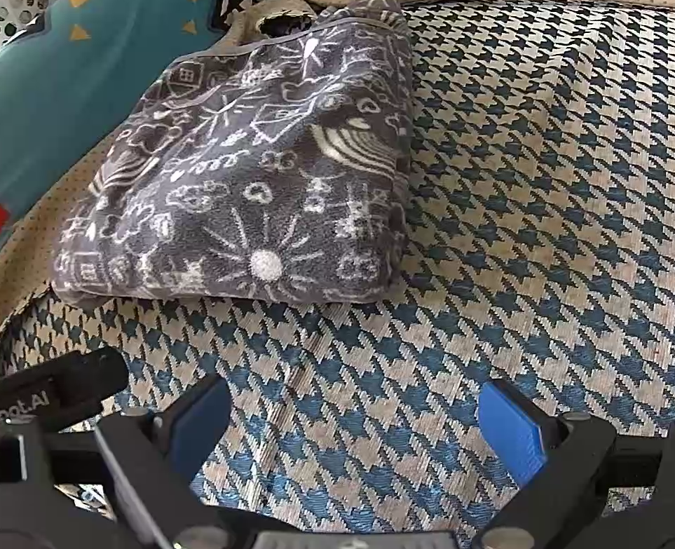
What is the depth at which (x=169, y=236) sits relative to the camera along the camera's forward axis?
0.267m

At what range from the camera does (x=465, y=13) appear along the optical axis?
16.77 inches

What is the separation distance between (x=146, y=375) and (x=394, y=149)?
0.196m

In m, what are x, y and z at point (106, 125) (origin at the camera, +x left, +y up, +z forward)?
(0.226, 0.143, 0.462)

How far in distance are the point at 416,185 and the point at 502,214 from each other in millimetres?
61

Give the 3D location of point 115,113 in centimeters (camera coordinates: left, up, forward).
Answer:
(22.0, 15.7, 46.8)

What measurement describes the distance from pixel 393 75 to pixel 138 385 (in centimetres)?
24.8

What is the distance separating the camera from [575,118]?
0.310 meters

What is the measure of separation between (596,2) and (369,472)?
42.3 cm

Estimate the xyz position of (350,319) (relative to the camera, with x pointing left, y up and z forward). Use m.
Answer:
(-0.007, -0.024, 0.280)

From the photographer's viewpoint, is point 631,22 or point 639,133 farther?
point 631,22

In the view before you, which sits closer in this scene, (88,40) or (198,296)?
(198,296)

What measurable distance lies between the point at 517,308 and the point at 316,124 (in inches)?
5.74

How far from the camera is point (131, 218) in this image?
0.286 metres

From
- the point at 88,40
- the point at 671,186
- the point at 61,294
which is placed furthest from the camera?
the point at 88,40

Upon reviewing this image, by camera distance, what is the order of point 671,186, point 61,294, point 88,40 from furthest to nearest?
1. point 88,40
2. point 61,294
3. point 671,186

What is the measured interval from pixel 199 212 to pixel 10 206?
9.90 inches

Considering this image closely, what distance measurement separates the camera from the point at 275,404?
261mm

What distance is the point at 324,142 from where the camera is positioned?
10.91 inches

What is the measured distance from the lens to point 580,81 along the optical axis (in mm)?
327

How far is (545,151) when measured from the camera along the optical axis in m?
0.303

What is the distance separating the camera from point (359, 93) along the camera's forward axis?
29.9cm

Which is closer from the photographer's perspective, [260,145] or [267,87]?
[260,145]
